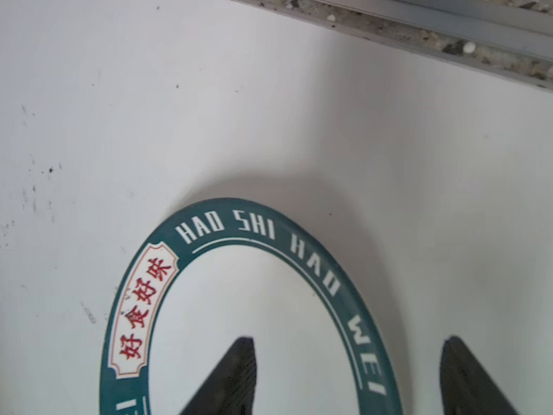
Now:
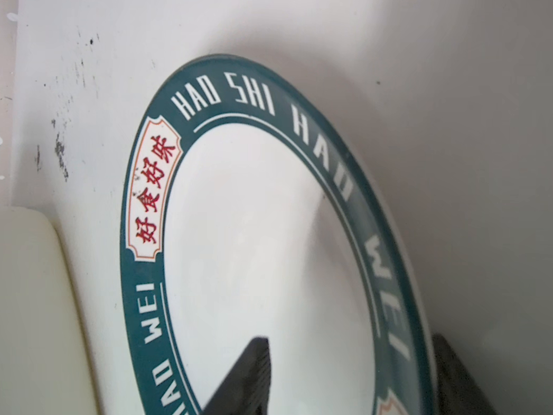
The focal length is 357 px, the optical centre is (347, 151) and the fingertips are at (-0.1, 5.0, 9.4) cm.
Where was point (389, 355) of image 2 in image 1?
[370, 399]
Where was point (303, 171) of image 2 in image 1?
[297, 277]
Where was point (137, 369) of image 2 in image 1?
out of view
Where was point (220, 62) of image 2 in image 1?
[230, 203]
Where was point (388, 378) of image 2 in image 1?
out of view
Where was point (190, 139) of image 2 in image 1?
[188, 259]
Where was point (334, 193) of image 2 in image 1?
[322, 291]
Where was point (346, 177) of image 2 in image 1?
[334, 279]
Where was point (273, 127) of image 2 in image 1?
[271, 247]
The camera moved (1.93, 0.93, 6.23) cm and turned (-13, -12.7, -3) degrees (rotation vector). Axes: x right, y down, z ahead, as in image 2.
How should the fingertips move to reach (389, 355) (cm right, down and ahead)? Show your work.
Same point in image 1: (370, 399)
Lens distortion: small, but non-square pixels can throw off triangulation
Estimated depth ≈ 9.0 cm
Right of the camera ≈ 1.0 cm
Down from the camera ≈ 4.8 cm
Offset = (right, down, depth) - fingertips = (1.0, 4.8, 9.0) - (-0.1, 5.0, 9.4) = (1.1, -0.2, -0.4) cm
Between the fingers? yes
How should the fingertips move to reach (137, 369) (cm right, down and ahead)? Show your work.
Same point in image 1: out of view, so can't triangulate
Estimated depth ≈ 18.0 cm
Right of the camera ≈ -10.7 cm
Down from the camera ≈ 10.4 cm
Offset = (right, down, depth) - fingertips = (-10.7, 10.4, 18.0) - (-0.1, 5.0, 9.4) = (-10.6, 5.4, 8.6) cm
Between the fingers? no
